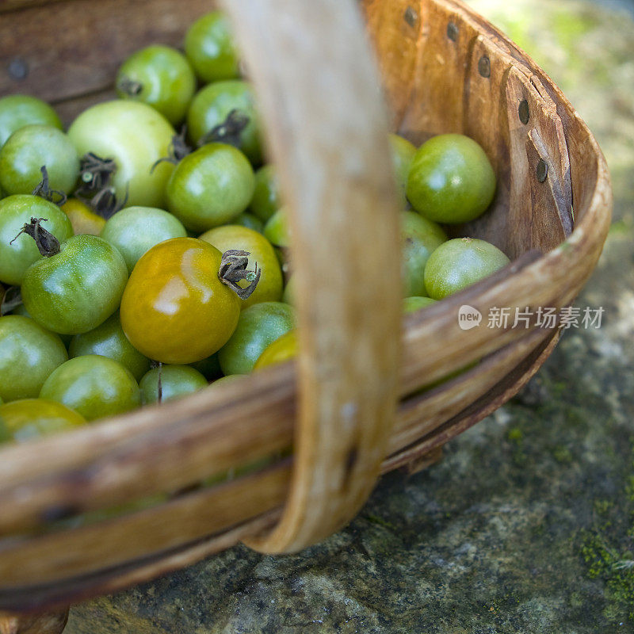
Input: Judging by the image, how wide do you think the tomato stem at 238,273 is?
1: 1.4cm 2: 5.8cm 3: 2.8cm 4: 11.9cm
Output: 1
Input: distance camera the yellow tomato at 178,303
1: 53.4cm 2: 231.0cm 3: 25.7cm 4: 111.1cm
Output: 3
Input: The tomato stem at 238,273 or the green tomato at 127,147, which one's closer?
1: the tomato stem 2: the green tomato
Output: 1
Input: Is the green tomato at 127,147 small enough across to fit a 7.1cm opening?
1: No 2: Yes
Output: 2
